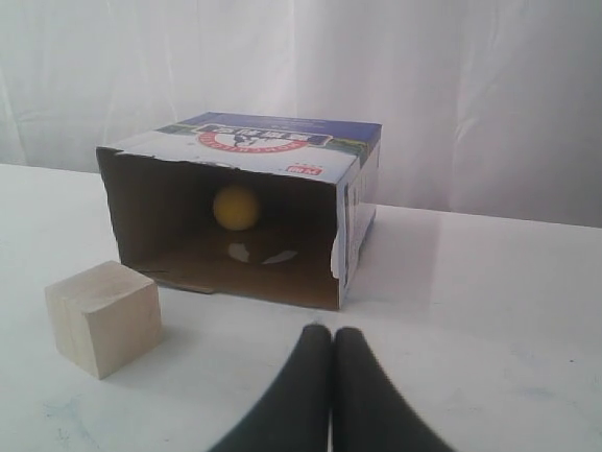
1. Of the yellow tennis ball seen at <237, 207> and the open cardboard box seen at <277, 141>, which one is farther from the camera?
the yellow tennis ball
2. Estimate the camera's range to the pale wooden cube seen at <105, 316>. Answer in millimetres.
around 395mm
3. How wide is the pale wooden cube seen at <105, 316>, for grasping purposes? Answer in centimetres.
around 9cm
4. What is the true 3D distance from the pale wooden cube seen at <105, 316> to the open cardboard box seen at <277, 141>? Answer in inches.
around 10in
